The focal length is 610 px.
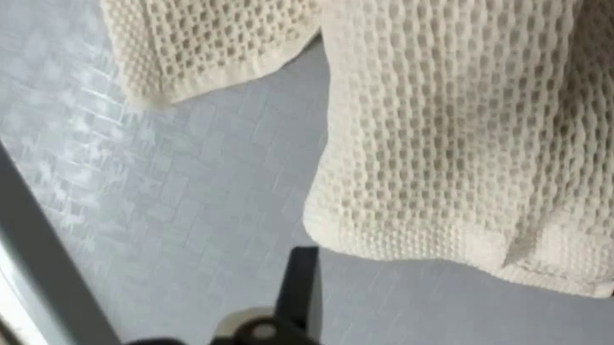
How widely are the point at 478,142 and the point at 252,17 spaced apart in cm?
9.6

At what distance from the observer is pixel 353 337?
0.915 ft

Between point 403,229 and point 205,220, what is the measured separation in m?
0.095

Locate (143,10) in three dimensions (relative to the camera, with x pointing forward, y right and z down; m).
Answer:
(0.226, -0.057, -0.057)

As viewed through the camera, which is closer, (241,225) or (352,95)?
(352,95)

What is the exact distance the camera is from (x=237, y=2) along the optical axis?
0.747ft

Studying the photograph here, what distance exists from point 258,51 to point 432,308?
0.133 m

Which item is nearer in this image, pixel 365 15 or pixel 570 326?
pixel 365 15

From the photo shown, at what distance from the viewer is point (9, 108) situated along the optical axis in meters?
0.258

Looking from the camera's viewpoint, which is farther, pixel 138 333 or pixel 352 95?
pixel 138 333

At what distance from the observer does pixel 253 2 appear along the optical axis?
0.227 metres

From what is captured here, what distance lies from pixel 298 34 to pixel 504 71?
85mm

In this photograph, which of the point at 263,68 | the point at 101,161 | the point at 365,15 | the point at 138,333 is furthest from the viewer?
the point at 138,333

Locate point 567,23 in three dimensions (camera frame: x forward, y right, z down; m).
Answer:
(0.168, 0.073, -0.042)

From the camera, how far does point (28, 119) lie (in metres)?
0.258

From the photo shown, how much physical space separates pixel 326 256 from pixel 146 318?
0.090 metres

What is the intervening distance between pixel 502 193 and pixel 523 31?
5.2cm

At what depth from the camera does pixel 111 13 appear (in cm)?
22.6

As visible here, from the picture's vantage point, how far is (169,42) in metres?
0.235

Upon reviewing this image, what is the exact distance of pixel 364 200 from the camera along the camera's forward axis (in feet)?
0.673

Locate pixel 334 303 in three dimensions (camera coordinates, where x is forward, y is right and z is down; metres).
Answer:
(0.274, 0.013, 0.059)

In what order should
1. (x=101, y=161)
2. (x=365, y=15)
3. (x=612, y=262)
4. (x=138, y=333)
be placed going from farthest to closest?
(x=138, y=333) > (x=101, y=161) > (x=612, y=262) > (x=365, y=15)

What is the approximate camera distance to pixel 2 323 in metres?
0.300
